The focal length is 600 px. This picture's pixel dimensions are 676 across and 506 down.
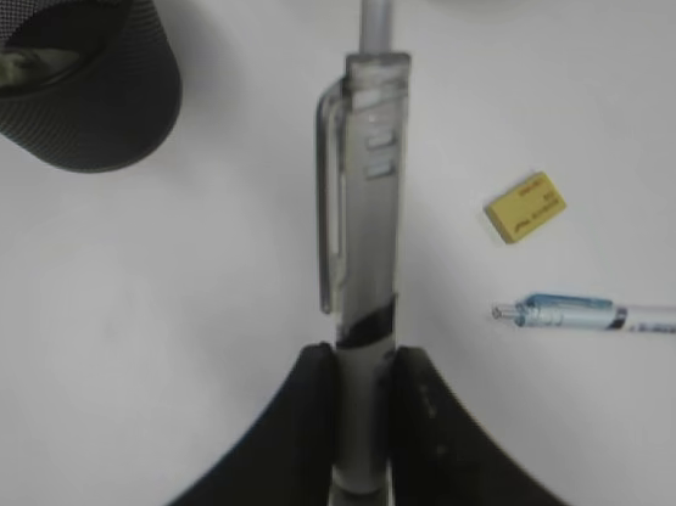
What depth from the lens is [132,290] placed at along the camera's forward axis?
0.258m

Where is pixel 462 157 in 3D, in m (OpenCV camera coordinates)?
(0.058, -0.045, 0.279)

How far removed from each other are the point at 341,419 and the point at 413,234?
17.0 cm

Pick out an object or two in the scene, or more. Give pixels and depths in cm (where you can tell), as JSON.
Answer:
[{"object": "pen holder", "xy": [77, 72], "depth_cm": 18.2}, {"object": "clear grey pen", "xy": [363, 253]}]

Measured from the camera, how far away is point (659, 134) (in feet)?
0.956

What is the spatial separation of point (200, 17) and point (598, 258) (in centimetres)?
21.5

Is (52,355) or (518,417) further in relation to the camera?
(518,417)

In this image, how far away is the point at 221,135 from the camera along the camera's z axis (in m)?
0.267

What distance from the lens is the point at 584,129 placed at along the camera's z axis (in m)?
0.287

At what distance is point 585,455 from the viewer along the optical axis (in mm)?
275

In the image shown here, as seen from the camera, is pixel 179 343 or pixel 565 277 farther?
pixel 565 277

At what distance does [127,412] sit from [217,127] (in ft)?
0.419

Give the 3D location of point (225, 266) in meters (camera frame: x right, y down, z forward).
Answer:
(-0.049, 0.006, 0.263)

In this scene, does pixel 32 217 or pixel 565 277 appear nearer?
pixel 32 217

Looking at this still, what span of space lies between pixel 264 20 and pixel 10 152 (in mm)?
124

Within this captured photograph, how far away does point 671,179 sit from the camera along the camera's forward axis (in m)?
0.290

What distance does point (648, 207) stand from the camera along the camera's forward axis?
0.288 m

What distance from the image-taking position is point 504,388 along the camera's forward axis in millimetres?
273
